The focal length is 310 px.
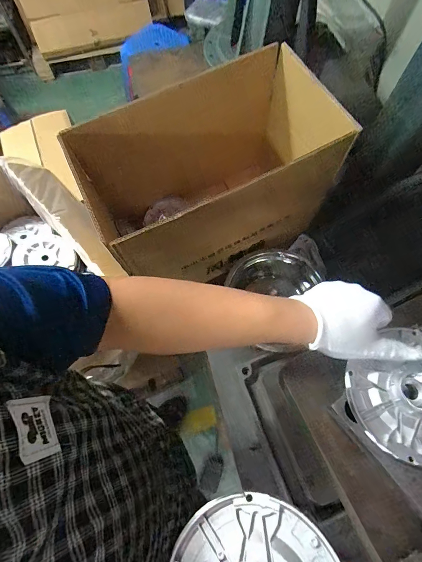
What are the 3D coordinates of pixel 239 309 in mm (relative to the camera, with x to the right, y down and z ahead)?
(30, 30, 316)

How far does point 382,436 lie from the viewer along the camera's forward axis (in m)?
0.314

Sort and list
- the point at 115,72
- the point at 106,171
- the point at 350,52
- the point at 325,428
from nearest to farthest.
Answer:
the point at 325,428 → the point at 106,171 → the point at 350,52 → the point at 115,72

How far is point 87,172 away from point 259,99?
404 mm

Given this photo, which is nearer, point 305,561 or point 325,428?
point 305,561

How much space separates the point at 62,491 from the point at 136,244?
322 millimetres

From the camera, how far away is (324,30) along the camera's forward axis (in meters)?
1.105

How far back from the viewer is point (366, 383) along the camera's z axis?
1.095 feet

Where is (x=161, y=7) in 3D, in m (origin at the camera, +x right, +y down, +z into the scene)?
(-0.293, -1.632, 1.816)

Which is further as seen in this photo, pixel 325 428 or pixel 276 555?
pixel 325 428

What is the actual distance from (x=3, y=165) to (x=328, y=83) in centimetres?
122.5

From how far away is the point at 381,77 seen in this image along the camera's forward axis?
3.783 feet

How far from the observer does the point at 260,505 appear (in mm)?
253

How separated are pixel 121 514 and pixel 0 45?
8.351 feet

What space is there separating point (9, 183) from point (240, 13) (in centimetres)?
65.8

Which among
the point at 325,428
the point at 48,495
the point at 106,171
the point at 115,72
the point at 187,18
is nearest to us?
the point at 48,495

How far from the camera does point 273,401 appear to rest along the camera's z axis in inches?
23.46

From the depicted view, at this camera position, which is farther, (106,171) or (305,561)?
(106,171)

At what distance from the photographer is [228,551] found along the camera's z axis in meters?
0.241

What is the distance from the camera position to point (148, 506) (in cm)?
32.4

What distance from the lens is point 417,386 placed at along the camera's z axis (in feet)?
1.097

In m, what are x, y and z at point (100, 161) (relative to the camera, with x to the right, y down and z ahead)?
(-0.232, -0.249, 0.639)

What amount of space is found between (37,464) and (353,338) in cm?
29.4
